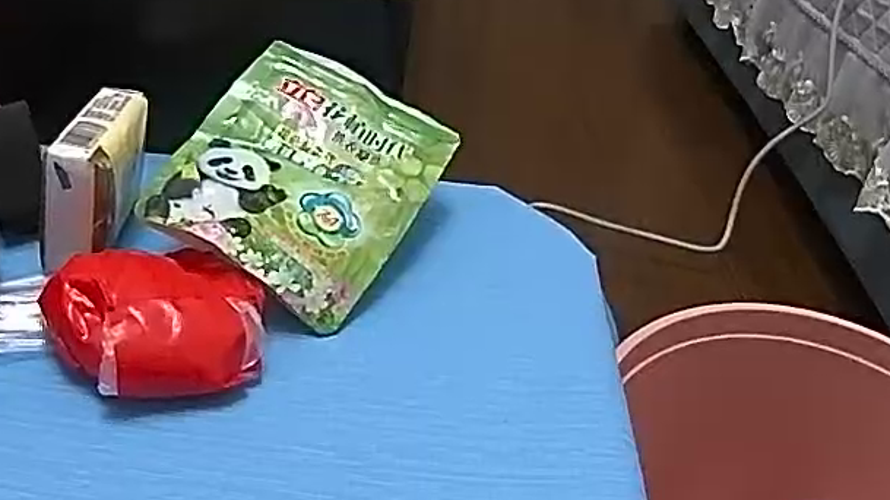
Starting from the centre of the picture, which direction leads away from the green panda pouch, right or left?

Right.

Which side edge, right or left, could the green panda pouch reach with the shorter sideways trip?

Left.

